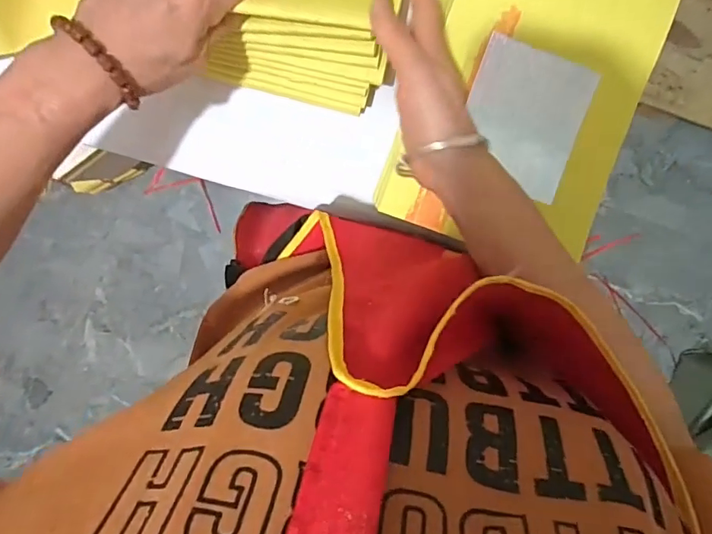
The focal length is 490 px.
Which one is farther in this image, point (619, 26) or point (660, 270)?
point (660, 270)

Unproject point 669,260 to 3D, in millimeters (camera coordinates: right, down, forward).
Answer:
(912, -17, 1349)

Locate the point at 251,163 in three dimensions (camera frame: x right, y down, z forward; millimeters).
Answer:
(-89, -90, 429)

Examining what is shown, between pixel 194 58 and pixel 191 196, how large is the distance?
1.081 metres

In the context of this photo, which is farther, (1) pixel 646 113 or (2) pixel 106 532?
(1) pixel 646 113

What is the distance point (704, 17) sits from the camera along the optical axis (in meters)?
1.108

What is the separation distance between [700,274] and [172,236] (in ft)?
4.963

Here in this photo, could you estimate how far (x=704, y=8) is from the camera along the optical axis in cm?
110.6

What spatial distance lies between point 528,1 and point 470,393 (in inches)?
11.69

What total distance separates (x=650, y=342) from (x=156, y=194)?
146.0cm

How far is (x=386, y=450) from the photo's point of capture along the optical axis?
167 mm

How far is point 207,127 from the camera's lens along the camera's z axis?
421 mm

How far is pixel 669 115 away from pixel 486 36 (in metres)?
1.166

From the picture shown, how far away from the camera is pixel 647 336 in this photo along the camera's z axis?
1377 mm

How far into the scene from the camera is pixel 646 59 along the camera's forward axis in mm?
339

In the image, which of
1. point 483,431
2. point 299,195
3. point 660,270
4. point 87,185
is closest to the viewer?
point 483,431

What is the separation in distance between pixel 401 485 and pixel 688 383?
5.270 ft

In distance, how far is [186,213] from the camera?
1346 mm

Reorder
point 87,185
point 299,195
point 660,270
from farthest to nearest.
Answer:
point 660,270
point 87,185
point 299,195

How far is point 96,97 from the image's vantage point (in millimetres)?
283

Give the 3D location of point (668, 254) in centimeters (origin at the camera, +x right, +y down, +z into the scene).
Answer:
(91.0, -3.5, 134.8)

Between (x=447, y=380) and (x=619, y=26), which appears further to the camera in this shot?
(x=619, y=26)

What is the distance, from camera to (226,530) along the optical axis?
0.148 meters
